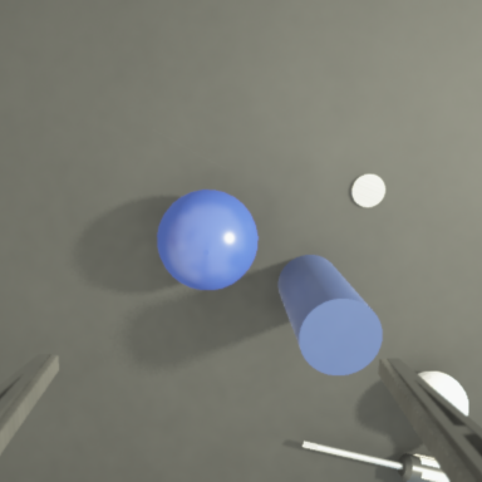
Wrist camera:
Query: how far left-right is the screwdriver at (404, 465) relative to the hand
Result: 12.6 centimetres to the right
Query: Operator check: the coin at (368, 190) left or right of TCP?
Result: right
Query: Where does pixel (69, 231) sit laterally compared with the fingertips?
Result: 9.5 centimetres to the left
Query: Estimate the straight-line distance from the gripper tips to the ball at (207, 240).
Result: 12.2 centimetres
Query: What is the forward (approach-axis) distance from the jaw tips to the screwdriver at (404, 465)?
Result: 16.6 centimetres
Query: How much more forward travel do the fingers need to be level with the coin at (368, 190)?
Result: 17.6 centimetres
